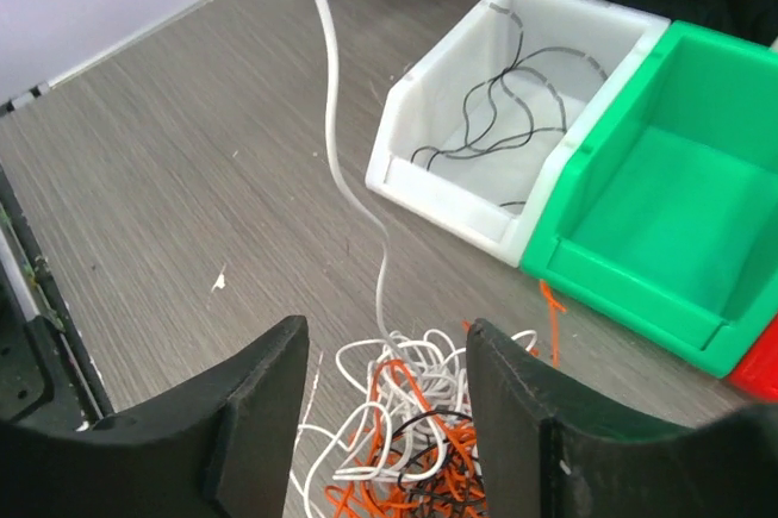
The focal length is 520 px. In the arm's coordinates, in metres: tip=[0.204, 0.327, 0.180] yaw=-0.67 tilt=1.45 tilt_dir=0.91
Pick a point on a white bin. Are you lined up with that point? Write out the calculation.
White bin: pixel (510, 182)
Going straight down, the gripper lands at: (425, 454)
Gap right in the picture ≈ 0.069 m
Gap up in the picture ≈ 0.186 m
Picture right, in the arm's axes = (cos(yaw), sin(yaw)) = (cos(-0.67), sin(-0.67)) = (0.784, -0.621)
Picture up, in the arm's axes = (-sin(yaw), cos(yaw)) = (0.621, 0.784)
Move = gap right × picture right + gap up × picture up = 0.069 × (0.784, -0.621) + 0.186 × (0.621, 0.784) = (0.170, 0.103) m
Goal = tip + move = (0.204, 0.327) + (0.170, 0.103) = (0.374, 0.430) m
Length of the move = √(0.170² + 0.103²) = 0.199 m
Lined up (within 0.02 m)? 0.199 ≥ 0.02, so no
